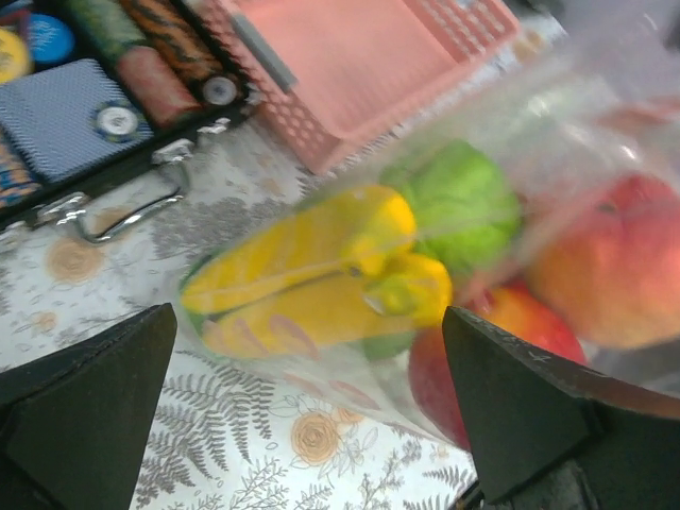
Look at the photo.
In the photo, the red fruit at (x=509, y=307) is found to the right of the gripper.
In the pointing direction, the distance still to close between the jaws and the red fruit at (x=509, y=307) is 25 mm.
